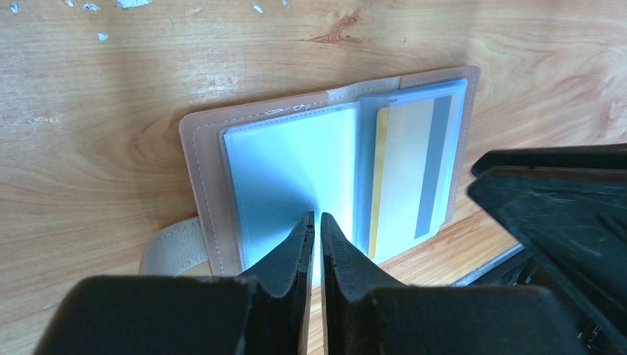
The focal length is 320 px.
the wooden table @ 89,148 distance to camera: 0.099 metres
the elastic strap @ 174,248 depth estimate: 0.125 metres
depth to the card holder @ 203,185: 0.121 metres
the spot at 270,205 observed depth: 0.140 metres
